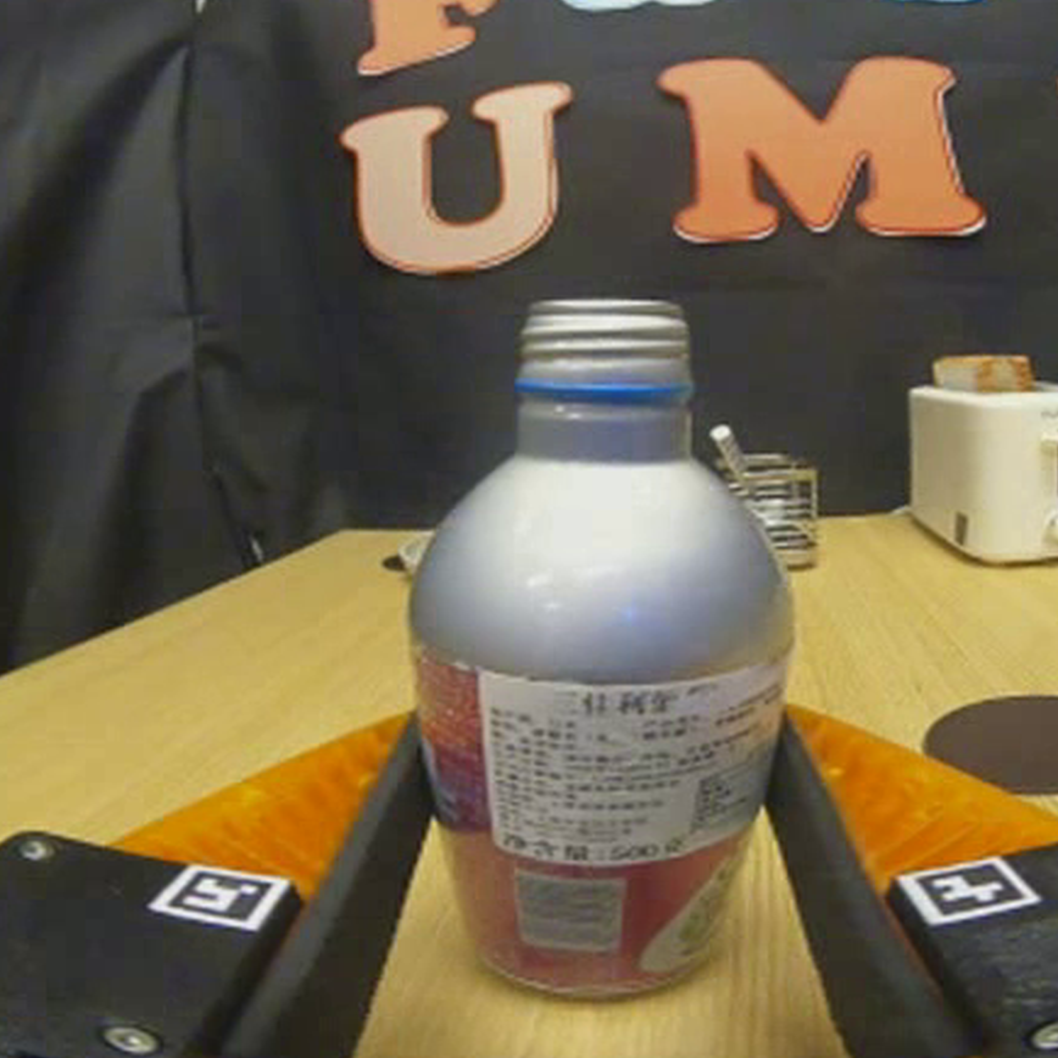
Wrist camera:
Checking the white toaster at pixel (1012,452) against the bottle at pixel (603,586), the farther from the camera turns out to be the white toaster.
